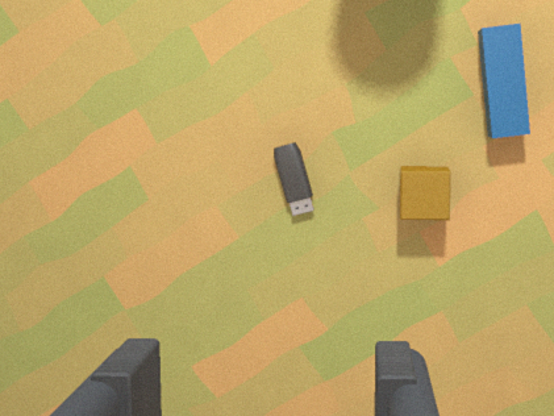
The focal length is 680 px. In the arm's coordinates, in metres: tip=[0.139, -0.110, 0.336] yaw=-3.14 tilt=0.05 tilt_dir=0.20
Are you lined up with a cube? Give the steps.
Cube: pixel (425, 192)
Going straight down, the gripper lands at: (352, 194)
Error right in the image ≈ 0.047 m
Error up in the image ≈ 0.006 m
Image right, in the arm's axes = (cos(yaw), sin(yaw)) = (cos(-3.14), sin(-3.14)) = (-1.000, -0.002)
Image up, in the arm's axes = (-sin(yaw), cos(yaw)) = (0.002, -1.000)
Move = error right × image right + error up × image up = 0.047 × (-1.000, -0.002) + 0.006 × (0.002, -1.000) = (-0.047, -0.006) m
Target = tip + move = (0.139, -0.110) + (-0.047, -0.006) = (0.092, -0.116) m
Distance to move = √((-0.047)² + (-0.006)²) = 0.047 m
Lined up (within 0.02 m)? 0.047 ≥ 0.02, so no
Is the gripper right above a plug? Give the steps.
Plug: pixel (294, 178)
Going straight down, the gripper lands at: (352, 194)
Error right in the image ≈ -0.037 m
Error up in the image ≈ 0.011 m
Image right, in the arm's axes = (cos(yaw), sin(yaw)) = (cos(-3.14), sin(-3.14)) = (-1.000, -0.002)
Image up, in the arm's axes = (-sin(yaw), cos(yaw)) = (0.002, -1.000)
Move = error right × image right + error up × image up = -0.037 × (-1.000, -0.002) + 0.011 × (0.002, -1.000) = (0.037, -0.011) m
Target = tip + move = (0.139, -0.110) + (0.037, -0.011) = (0.176, -0.121) m
Distance to move = √(0.037² + (-0.011)²) = 0.039 m
Lined up (within 0.02 m)? 0.039 ≥ 0.02, so no
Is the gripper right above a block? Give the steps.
Block: pixel (504, 80)
Going straight down, the gripper lands at: (352, 194)
Error right in the image ≈ 0.093 m
Error up in the image ≈ 0.074 m
Image right, in the arm's axes = (cos(yaw), sin(yaw)) = (cos(-3.14), sin(-3.14)) = (-1.000, -0.002)
Image up, in the arm's axes = (-sin(yaw), cos(yaw)) = (0.002, -1.000)
Move = error right × image right + error up × image up = 0.093 × (-1.000, -0.002) + 0.074 × (0.002, -1.000) = (-0.093, -0.074) m
Target = tip + move = (0.139, -0.110) + (-0.093, -0.074) = (0.046, -0.184) m
Distance to move = √((-0.093)² + (-0.074)²) = 0.119 m
Lined up (within 0.02 m)? 0.119 ≥ 0.02, so no
